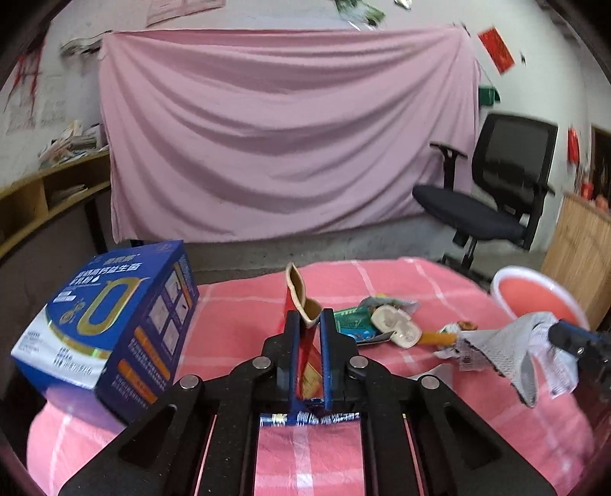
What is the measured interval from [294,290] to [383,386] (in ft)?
0.271

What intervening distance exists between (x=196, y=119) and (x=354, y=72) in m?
0.691

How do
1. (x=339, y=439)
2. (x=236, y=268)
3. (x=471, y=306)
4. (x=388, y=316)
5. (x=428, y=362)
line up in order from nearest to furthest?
(x=339, y=439)
(x=428, y=362)
(x=388, y=316)
(x=471, y=306)
(x=236, y=268)

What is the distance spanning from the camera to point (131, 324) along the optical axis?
0.379 feet

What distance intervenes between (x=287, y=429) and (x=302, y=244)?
1.088 meters

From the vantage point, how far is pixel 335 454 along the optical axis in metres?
0.108

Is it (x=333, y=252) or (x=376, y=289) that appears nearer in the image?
(x=376, y=289)

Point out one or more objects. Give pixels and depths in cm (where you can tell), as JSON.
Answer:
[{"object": "blue carton", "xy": [111, 321], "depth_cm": 11.0}, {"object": "green wrapper", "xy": [355, 324], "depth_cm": 23.7}, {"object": "flattened red paper cup", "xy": [305, 337]}, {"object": "white blister shell", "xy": [397, 324], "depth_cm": 22.3}, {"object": "orange stick", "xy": [439, 338], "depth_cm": 19.7}]

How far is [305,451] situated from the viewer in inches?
4.38

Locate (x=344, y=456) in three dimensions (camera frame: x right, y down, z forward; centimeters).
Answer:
(2.4, 12.5, 10.6)

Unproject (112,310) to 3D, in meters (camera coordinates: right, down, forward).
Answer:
(-0.137, 0.037, 0.119)

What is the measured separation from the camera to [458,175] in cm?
98.5

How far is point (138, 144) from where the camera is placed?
2.341ft

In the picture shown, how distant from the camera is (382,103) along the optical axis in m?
0.831

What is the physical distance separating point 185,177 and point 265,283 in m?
0.808

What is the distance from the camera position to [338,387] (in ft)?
0.231

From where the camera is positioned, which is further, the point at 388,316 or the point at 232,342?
the point at 388,316

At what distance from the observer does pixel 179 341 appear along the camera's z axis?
7.21 inches
